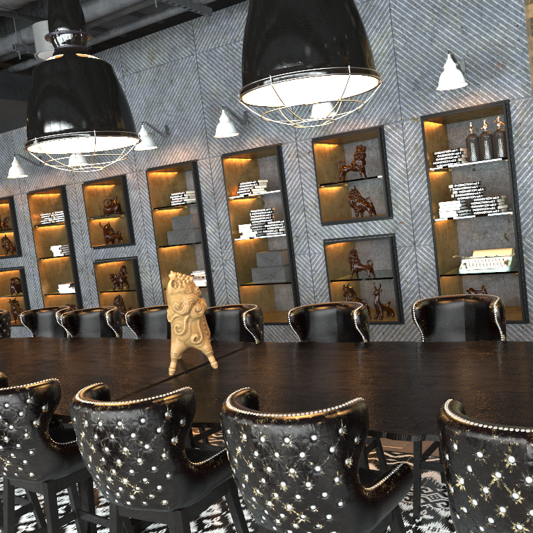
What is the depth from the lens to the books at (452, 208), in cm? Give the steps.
Opposite edges: (438, 208), (466, 207)
Physical size parallel to the image plane ≈ 24.8 cm
Size in the image = √((466 - 438)² + (208 - 207)²) = 28 px
Focal length ≈ 620 px
Depth = focal length × physical size / size in the image = 620 × 24.8 / 28 = 549.1 cm
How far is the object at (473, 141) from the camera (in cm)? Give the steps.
Opposite edges: (471, 121), (473, 162)
Physical size parallel to the image plane ≈ 34.2 cm
Size in the image = √((473 - 471)² + (162 - 121)²) = 41 px
Depth = focal length × physical size / size in the image = 620 × 34.2 / 41 = 517.2 cm
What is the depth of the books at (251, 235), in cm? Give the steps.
Opposite edges: (239, 237), (266, 235)
Physical size parallel to the image plane ≈ 28.5 cm
Size in the image = √((266 - 239)² + (237 - 235)²) = 27 px
Depth = focal length × physical size / size in the image = 620 × 28.5 / 27 = 654.4 cm
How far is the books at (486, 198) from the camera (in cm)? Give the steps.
Opposite edges: (471, 201), (505, 200)
Physical size parallel to the image plane ≈ 29.2 cm
Size in the image = √((505 - 471)² + (201 - 200)²) = 34 px
Depth = focal length × physical size / size in the image = 620 × 29.2 / 34 = 532.5 cm
